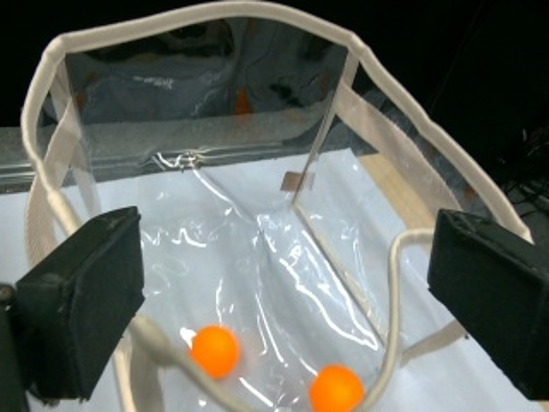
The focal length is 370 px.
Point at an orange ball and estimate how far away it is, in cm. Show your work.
Position in the image: (337, 390)
Opposite edges: (311, 387), (362, 387)
Apparent size = 362 - 311 = 51 px
True size ≈ 3.7 cm
Depth = focal length * true size / apparent size = 370 * 3.7 / 51 = 26.8 cm
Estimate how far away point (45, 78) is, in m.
0.190
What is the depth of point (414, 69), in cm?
129.9
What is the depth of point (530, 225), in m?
1.455
